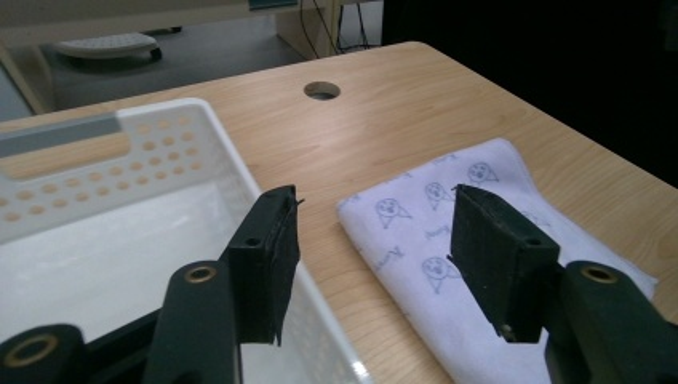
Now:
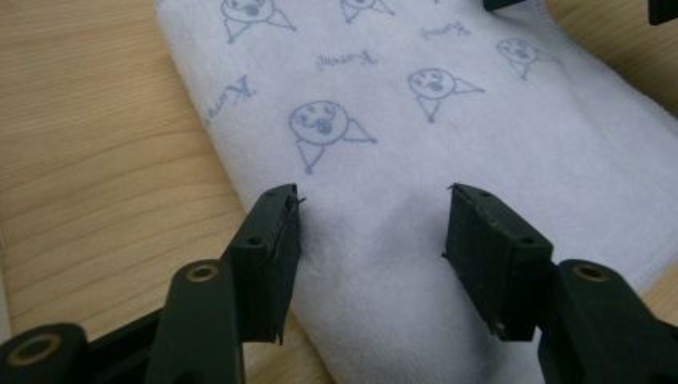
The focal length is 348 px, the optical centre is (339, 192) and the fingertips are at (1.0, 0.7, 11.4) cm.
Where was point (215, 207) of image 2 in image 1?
[382, 311]
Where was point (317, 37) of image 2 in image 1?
[422, 221]
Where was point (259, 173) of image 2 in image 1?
[414, 294]
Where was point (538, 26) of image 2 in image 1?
[533, 200]
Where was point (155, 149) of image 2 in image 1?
[344, 281]
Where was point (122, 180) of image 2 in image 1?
[332, 298]
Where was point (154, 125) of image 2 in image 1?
[339, 267]
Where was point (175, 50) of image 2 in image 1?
[353, 230]
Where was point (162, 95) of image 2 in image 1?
[338, 249]
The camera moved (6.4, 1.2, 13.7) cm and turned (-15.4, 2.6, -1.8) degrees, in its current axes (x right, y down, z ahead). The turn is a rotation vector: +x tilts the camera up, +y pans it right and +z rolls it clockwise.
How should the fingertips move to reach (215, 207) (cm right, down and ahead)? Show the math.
In image 1: (382, 311)
Lens distortion: small
Without the rotation = (382, 311) rotated by (15.4, -2.6, 1.8) degrees = (362, 214)
Disparity in x = 362 - 215 = 147 px
Pixels from centre = 362 - 339 = 23 px
Depth = (focal length * move right - pixels from centre * move ahead) / disparity = (348 * 6.4 - 23 * 13.7) / 147 = (2227.2 - 315.1) / 147 = 1912.1 / 147 = 13.0 cm
Right of the camera = (x - centre x) * depth / focal length = (215 - 339) * 13.0 / 348 = -4.6 cm
Down from the camera = (y - centre y) * depth / focal length = (207 - 192) * 13.0 / 348 = 0.6 cm
Offset = (right, down, depth) - fingertips = (-4.6, 0.6, 13.0) - (1.0, 0.7, 11.4) = (-5.6, -0.1, 1.6) cm
Between the fingers? no
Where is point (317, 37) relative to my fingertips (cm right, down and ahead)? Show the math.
In image 1: (422, 221)
Lens distortion: small
Without the rotation = (422, 221) rotated by (15.4, -2.6, 1.8) degrees = (407, 129)
Disparity in y = 129 - 37 = 92 px
Pixels from centre = 129 - 192 = -63 px
Depth = (focal length * move down - pixels from centre * move ahead) / disparity = (348 * 1.2 - (-63) * 13.7) / 92 = (417.6 - (-863.1)) / 92 = 1280.7 / 92 = 13.9 cm
Right of the camera = (x - centre x) * depth / focal length = (317 - 339) * 13.9 / 348 = -0.9 cm
Down from the camera = (y - centre y) * depth / focal length = (37 - 192) * 13.9 / 348 = -6.2 cm
Offset = (right, down, depth) - fingertips = (-0.9, -6.2, 13.9) - (1.0, 0.7, 11.4) = (-1.9, -6.9, 2.5) cm
Between the fingers? no
